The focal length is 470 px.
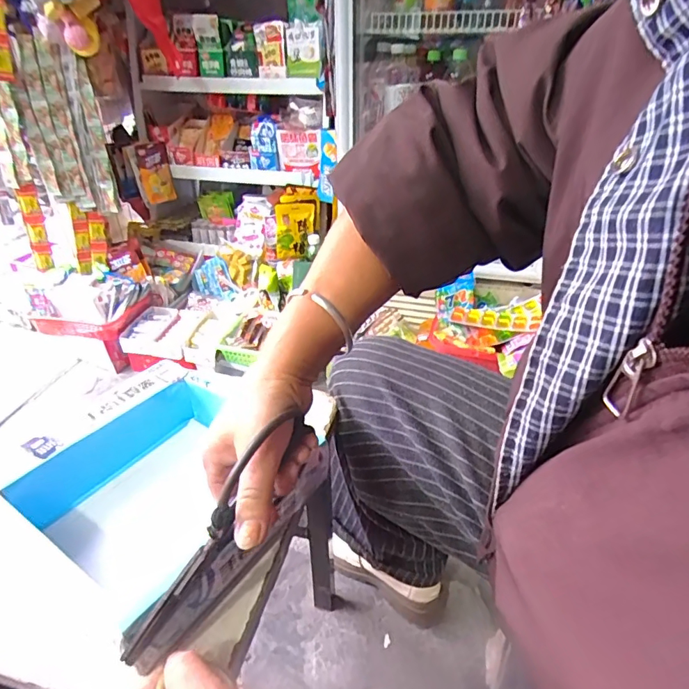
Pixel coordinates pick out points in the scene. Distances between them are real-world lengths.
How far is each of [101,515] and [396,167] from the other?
1.244ft

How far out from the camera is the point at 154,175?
1367 mm

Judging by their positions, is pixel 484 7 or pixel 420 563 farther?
pixel 484 7

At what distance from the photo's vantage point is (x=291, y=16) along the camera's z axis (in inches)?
45.26

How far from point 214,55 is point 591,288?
1388 millimetres

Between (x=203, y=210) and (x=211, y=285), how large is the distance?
0.247 meters

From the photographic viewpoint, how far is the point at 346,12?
944mm

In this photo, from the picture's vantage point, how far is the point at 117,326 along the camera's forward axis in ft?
4.044

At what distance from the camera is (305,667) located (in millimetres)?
704

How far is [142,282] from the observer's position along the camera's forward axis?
1319 millimetres

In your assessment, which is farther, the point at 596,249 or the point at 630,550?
the point at 596,249

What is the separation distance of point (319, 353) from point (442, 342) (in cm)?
75.4

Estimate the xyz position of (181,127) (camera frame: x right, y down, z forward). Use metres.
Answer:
(-0.502, -0.671, 1.460)

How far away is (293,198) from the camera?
1.268 meters

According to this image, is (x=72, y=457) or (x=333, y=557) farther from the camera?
(x=333, y=557)

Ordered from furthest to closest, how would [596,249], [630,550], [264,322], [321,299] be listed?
[264,322] → [321,299] → [596,249] → [630,550]

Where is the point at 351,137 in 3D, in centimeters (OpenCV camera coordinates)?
(1.5, -48.4, 110.6)

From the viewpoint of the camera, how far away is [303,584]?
2.638ft

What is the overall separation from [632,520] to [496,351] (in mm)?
885

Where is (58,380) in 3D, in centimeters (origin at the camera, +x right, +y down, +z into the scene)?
(-79.9, 10.0, 132.0)

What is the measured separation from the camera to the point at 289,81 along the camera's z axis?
1.246 m

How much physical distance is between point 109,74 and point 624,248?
1414mm

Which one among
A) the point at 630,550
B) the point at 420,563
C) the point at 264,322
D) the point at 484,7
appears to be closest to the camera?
the point at 630,550
